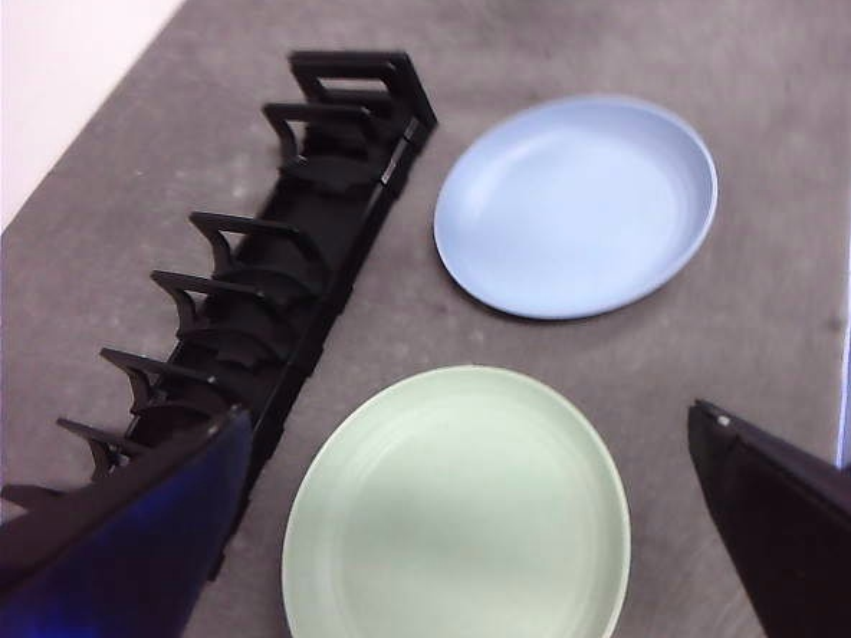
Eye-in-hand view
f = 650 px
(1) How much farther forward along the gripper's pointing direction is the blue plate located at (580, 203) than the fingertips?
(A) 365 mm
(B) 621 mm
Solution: (A)
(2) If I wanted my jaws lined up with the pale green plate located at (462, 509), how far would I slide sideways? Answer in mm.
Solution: left 5 mm
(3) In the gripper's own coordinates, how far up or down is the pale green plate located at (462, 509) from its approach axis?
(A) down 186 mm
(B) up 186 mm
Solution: (A)
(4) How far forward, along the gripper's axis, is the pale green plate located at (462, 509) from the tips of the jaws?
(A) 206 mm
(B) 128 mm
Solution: (A)
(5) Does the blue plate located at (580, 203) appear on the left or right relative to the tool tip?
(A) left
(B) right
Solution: (B)
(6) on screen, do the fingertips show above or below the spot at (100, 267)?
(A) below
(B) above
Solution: (A)
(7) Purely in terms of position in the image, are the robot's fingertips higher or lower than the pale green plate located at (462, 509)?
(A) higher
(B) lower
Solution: (A)
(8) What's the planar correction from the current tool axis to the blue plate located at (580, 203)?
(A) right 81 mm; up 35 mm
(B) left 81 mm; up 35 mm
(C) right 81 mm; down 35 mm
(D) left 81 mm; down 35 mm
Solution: (C)
